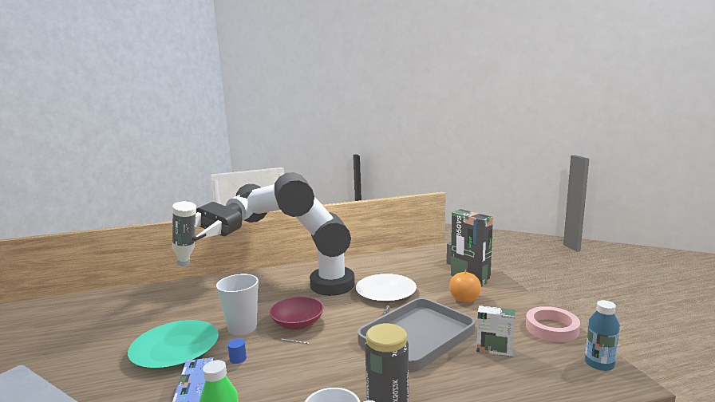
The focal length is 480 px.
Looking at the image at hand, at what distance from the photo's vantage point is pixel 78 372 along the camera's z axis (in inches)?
36.60

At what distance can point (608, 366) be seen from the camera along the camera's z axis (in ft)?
2.861

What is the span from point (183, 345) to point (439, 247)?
2.648 ft

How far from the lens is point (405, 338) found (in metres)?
0.753

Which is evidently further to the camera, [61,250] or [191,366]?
[61,250]

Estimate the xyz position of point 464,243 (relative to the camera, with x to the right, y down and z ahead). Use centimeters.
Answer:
(27.5, 11.0, 123.4)

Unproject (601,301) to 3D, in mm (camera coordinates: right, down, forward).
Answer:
(447, 185, 875)

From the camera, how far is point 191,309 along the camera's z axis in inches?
45.59

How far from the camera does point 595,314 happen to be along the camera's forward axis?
2.862 ft

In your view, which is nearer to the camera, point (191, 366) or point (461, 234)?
point (191, 366)

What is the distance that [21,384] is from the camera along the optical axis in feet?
2.879

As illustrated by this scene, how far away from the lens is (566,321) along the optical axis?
1.027 meters

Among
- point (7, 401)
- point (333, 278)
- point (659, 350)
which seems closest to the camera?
point (7, 401)

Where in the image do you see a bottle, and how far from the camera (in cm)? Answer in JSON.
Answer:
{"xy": [602, 337], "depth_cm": 85.9}

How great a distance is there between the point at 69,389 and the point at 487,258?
3.105 ft

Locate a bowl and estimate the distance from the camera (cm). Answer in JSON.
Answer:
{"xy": [297, 312], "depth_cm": 111.4}

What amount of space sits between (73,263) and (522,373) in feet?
4.057

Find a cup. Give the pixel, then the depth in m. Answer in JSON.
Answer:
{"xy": [239, 302], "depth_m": 1.007}

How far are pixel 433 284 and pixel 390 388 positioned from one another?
520 mm

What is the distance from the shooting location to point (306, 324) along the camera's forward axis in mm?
1026
